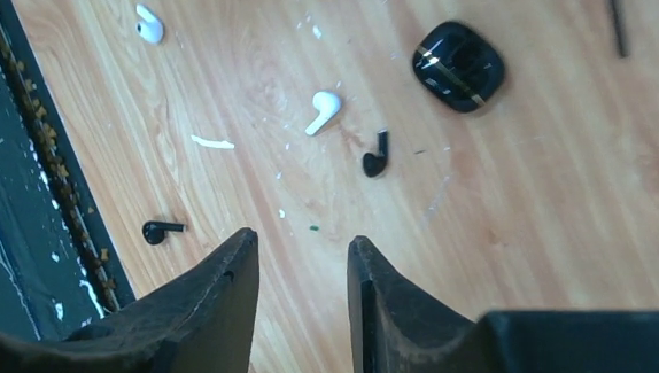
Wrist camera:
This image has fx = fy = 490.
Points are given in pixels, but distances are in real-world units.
Prompt: Measure point <125, 140> to point <449, 239>, straight line. Round it.
Response: About 25 cm apart.

Prompt: Which is nearer to us in this shot, point <468, 149> or point <125, 140>?
Response: The nearer one is point <468, 149>.

Prompt: Is the separation between point <423, 82> and the camera under 10 cm?
Response: no

Prompt: depth of point <271, 45>
Round it.
Response: Depth: 34 cm.

Prompt: Depth reading at point <458, 162>? Round it.
Response: Looks like 32 cm.

Prompt: Kindly provide the distance between point <458, 162> and point <423, 82>. Round it.
Response: Looks like 6 cm.

Prompt: Point <573, 154> — depth? Round it.
Response: Maybe 30 cm.

